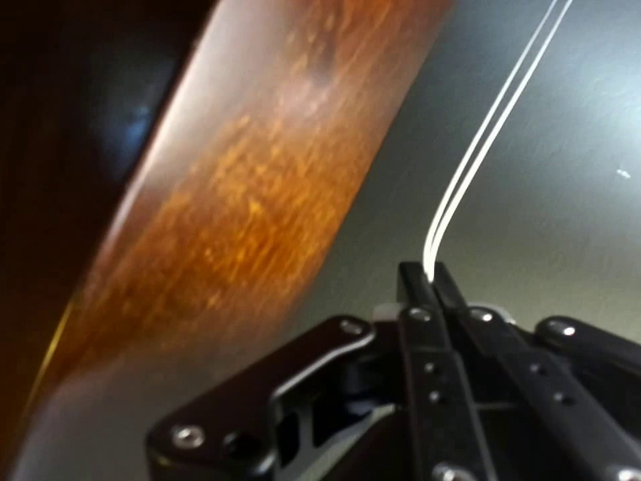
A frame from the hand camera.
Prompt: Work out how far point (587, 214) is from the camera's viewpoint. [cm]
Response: 32.9 cm

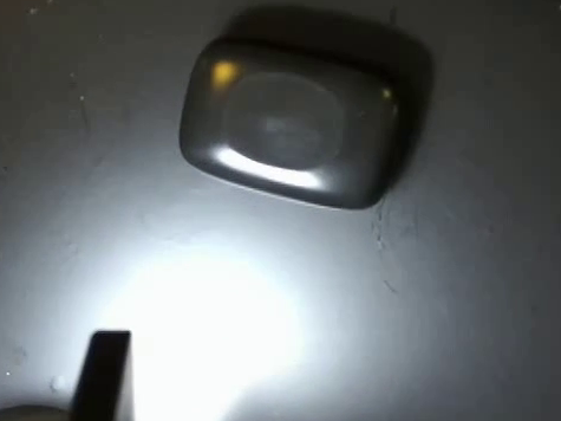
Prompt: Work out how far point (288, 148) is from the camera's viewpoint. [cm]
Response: 35.7 cm

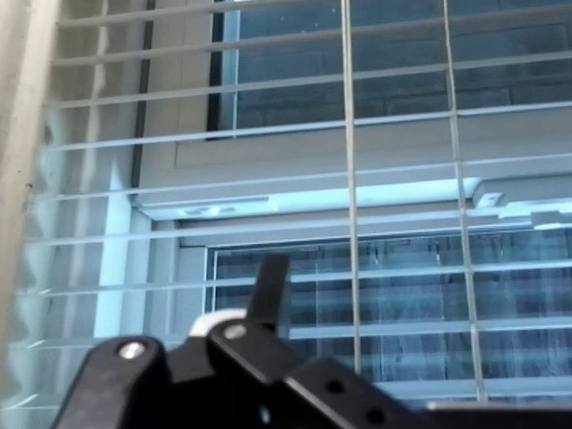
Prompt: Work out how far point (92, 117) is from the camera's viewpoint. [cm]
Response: 29.2 cm

